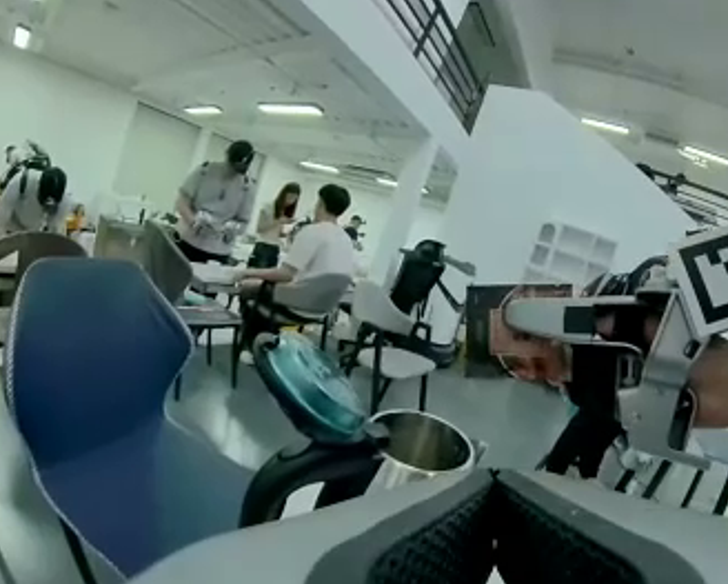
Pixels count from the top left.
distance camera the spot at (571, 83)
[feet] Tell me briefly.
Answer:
Depth: 20.5 feet.
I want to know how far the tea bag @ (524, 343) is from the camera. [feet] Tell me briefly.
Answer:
Approximately 0.8 feet.
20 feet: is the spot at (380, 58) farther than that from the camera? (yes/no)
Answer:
No
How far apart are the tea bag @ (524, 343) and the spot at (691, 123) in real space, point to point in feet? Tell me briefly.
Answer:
Estimated: 30.5 feet.
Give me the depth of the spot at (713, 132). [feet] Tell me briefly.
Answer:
Roughly 14.7 feet from the viewpoint.
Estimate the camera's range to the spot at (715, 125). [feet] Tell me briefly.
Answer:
I'd estimate 14.0 feet.
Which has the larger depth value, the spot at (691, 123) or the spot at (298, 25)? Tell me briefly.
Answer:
The spot at (691, 123) lies farther out.
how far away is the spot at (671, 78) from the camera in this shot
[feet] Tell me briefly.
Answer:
The depth is 13.8 feet.
